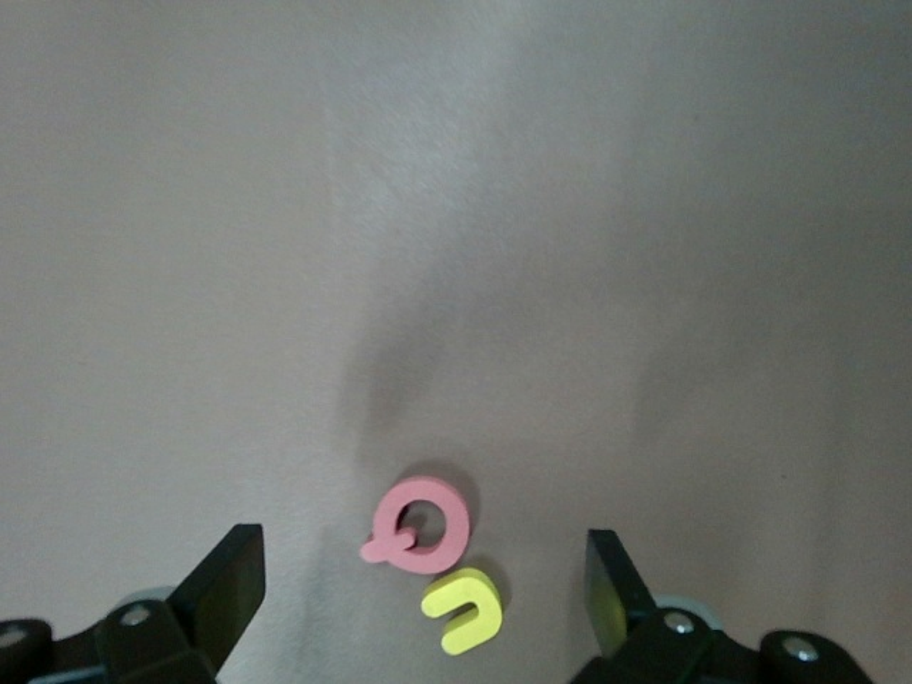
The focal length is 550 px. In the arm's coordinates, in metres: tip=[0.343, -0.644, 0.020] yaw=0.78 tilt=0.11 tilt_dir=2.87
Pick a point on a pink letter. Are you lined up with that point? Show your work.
Pink letter: at (391, 545)
Where the gripper would land: (435, 527)
Gap right in the image ≈ -0.015 m
Gap up in the image ≈ -0.004 m
Image right, in the arm's axes = (cos(yaw), sin(yaw)) = (cos(0.78), sin(0.78)) = (0.711, 0.703)
Image up, in the arm's axes = (-sin(yaw), cos(yaw)) = (-0.703, 0.711)
Move = gap right × image right + gap up × image up = -0.015 × (0.711, 0.703) + (-0.004) × (-0.703, 0.711) = (-0.008, -0.013) m
New position = tip + move = (0.343, -0.644) + (-0.008, -0.013) = (0.335, -0.657) m
Distance to move = √((-0.008)² + (-0.013)²) = 0.015 m
Lined up (within 0.02 m)? 0.015 < 0.02, so yes
